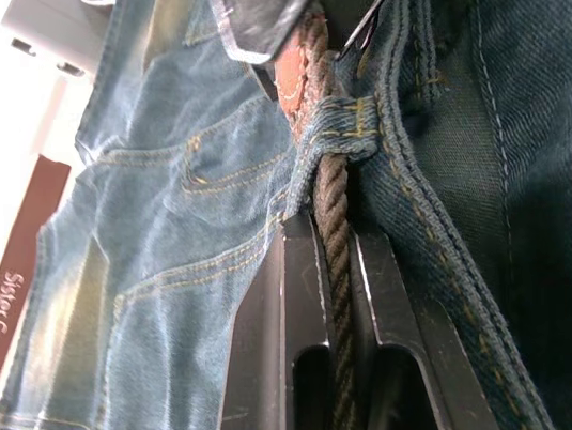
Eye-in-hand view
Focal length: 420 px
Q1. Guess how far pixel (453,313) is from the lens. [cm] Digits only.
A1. 7.1

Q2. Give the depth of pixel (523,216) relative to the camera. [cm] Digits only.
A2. 8.9

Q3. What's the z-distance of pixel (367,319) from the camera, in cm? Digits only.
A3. 6.2

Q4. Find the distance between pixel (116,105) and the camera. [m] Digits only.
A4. 0.385

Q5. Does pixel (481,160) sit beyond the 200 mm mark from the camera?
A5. No

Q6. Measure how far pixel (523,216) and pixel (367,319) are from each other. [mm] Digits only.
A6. 50

